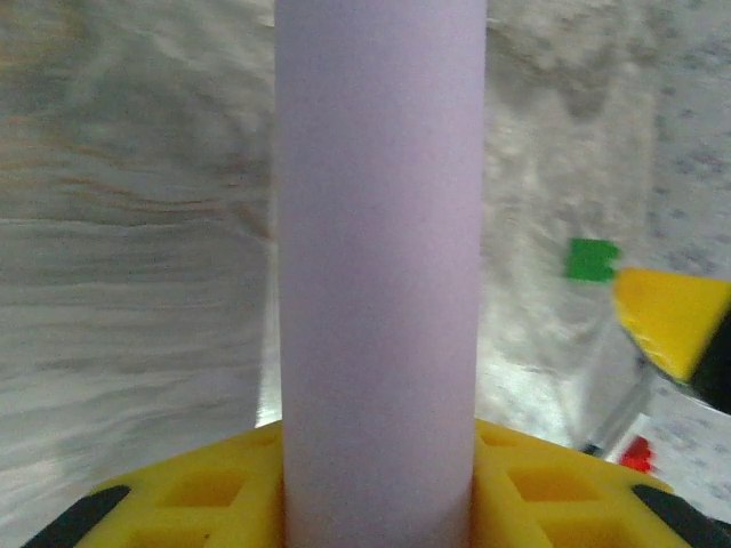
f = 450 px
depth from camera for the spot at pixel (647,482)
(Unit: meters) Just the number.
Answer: 0.064
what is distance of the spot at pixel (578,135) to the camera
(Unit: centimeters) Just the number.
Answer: 33.3
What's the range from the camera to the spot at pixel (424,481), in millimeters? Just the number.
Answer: 64
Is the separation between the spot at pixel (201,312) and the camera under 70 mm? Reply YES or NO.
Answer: NO
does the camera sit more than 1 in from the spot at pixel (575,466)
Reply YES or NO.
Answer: YES
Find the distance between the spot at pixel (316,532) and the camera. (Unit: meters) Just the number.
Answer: 0.065
